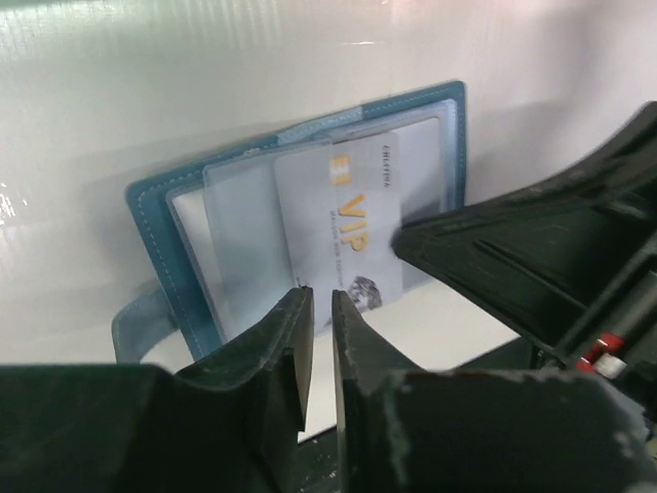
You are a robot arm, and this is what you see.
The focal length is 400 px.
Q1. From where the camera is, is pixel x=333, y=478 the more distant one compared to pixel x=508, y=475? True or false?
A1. True.

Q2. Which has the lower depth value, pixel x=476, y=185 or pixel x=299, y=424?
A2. Pixel x=299, y=424.

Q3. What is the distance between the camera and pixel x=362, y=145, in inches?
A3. 6.4 in.

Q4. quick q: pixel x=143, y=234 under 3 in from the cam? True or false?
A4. False.

